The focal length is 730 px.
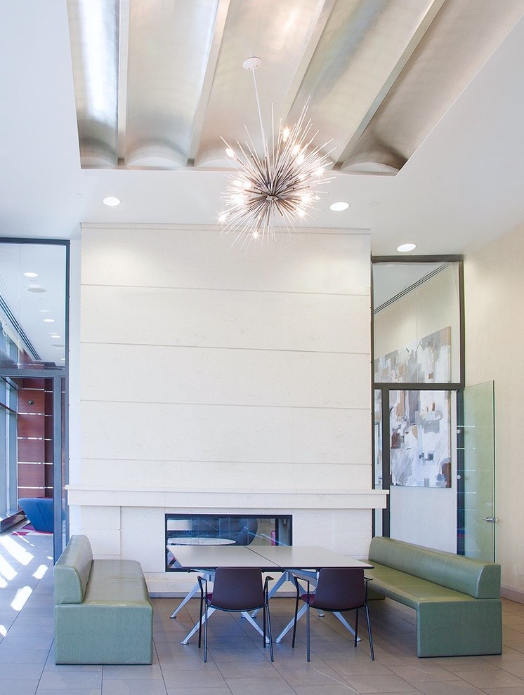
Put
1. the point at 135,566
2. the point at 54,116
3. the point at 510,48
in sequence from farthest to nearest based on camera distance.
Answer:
the point at 135,566
the point at 54,116
the point at 510,48

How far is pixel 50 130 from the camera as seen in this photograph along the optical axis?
6234mm

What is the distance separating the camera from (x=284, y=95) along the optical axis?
6.40 meters

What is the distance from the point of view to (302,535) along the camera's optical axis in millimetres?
8539

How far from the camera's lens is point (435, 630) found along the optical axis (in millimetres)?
6098

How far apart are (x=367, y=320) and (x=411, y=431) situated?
5.65 feet

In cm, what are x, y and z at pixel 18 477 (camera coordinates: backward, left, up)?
(-1814, 604, -321)

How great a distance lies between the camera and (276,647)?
6.32 m

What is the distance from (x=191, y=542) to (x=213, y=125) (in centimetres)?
466

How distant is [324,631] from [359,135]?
4.67 m

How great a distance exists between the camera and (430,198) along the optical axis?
7.88m

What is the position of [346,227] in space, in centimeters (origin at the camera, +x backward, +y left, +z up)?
(-905, -105, 148)

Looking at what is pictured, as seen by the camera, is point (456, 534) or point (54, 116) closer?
point (54, 116)

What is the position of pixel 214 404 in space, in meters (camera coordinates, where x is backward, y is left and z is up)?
(-8.68, 0.56, -0.68)

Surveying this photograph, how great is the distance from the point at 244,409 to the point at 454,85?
4.32 m

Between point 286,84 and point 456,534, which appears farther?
point 456,534

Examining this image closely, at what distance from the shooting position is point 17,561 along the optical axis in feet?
35.1

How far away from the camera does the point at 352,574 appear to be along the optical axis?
239 inches

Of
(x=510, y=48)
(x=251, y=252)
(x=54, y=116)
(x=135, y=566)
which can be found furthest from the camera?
(x=251, y=252)

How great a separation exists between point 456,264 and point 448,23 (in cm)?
502

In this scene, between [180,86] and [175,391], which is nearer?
[180,86]

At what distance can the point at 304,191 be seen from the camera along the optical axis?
18.8ft

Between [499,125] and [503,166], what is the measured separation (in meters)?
0.90
